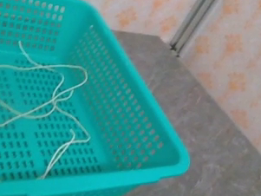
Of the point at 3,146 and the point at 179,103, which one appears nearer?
the point at 3,146

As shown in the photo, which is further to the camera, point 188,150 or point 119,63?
point 188,150

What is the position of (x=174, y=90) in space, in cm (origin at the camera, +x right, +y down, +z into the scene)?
(9.3, -1.5, 72.2)

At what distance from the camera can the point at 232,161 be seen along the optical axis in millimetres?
625

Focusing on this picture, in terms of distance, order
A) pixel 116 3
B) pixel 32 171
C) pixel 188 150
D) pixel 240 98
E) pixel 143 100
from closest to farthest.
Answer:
pixel 32 171 → pixel 143 100 → pixel 188 150 → pixel 116 3 → pixel 240 98

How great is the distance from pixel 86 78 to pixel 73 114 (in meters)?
0.061

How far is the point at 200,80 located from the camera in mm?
916

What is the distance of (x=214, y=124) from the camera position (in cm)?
69.7

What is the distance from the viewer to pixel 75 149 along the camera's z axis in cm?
45.7

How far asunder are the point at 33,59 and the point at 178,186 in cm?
30.6

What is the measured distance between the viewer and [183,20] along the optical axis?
35.98 inches

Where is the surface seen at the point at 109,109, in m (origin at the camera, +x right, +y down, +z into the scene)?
(-0.029, 0.017, 0.485)

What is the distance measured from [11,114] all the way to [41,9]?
18.1cm

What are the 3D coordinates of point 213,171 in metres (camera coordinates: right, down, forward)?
(0.143, 0.126, 0.575)

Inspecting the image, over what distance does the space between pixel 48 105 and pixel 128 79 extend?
4.93 inches

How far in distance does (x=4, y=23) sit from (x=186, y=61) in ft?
1.811

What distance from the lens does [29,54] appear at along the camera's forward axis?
0.561 m

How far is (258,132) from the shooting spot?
2.612ft

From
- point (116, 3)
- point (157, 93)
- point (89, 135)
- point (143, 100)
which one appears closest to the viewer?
point (143, 100)

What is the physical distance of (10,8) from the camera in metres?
0.514

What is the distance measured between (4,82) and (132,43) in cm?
36.7

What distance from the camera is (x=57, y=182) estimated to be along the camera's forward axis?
278 mm

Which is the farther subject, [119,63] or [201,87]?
[201,87]
